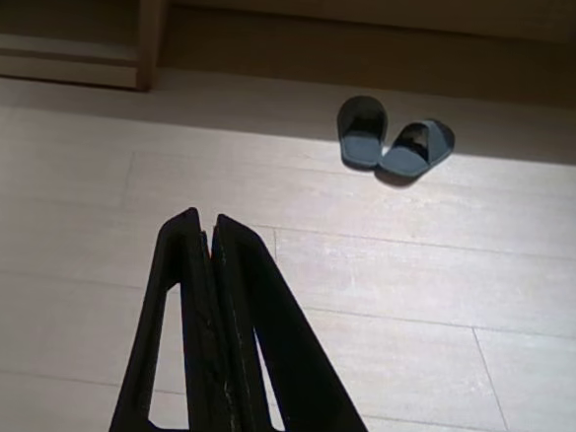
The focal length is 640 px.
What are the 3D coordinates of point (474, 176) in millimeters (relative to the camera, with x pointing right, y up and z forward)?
(376, 80, 1435)

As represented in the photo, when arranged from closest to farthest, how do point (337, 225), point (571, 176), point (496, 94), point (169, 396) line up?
point (169, 396)
point (337, 225)
point (571, 176)
point (496, 94)

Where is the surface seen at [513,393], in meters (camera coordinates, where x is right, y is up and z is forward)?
(0.322, -0.261, 0.997)

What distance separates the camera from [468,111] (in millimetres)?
1645

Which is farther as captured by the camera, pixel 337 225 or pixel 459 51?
pixel 459 51

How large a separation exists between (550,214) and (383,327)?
513 mm

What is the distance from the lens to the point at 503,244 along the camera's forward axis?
1.271m

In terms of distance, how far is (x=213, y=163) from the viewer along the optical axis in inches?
51.48

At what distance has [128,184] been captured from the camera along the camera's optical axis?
1.205m

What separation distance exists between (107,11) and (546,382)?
4.260 ft

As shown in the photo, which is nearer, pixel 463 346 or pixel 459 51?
pixel 463 346

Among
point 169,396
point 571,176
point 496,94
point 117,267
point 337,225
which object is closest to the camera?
point 169,396

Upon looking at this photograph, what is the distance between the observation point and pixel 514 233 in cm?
130.4

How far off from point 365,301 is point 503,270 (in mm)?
281

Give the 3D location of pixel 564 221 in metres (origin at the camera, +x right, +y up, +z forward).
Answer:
(0.522, -0.014, 1.361)

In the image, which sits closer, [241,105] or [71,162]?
[71,162]

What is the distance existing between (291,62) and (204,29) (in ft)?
0.914

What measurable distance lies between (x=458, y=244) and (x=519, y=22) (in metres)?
1.021

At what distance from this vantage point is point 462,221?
4.279ft

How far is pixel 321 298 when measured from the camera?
1071 millimetres

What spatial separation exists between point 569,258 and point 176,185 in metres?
0.735

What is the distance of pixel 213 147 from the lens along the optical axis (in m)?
1.352

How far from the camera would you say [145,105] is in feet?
4.718
